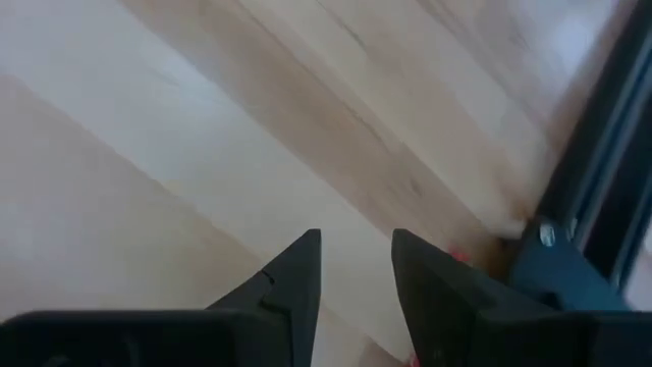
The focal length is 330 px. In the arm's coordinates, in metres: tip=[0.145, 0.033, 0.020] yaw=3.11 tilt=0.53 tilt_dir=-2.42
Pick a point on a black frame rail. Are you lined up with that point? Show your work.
Black frame rail: at (597, 174)
Going straight down, the gripper lands at: (309, 225)
Gap right in the image: about 0.185 m
Gap up in the image: about 0.025 m
Image right, in the arm's axes = (cos(yaw), sin(yaw)) = (cos(3.11), sin(3.11)) = (-1.000, 0.032)
Image up, in the arm's axes = (-sin(yaw), cos(yaw)) = (-0.032, -1.000)
Move = gap right * image right + gap up * image up = 0.185 * (-1.000, 0.032) + 0.025 * (-0.032, -1.000) = (-0.186, -0.019) m
Target = tip + move = (0.145, 0.033) + (-0.186, -0.019) = (-0.041, 0.014) m
Length of the move = sqrt((-0.186)^2 + (-0.019)^2) = 0.187 m
Lined up (within 0.02 m)? 0.187 >= 0.02, so no
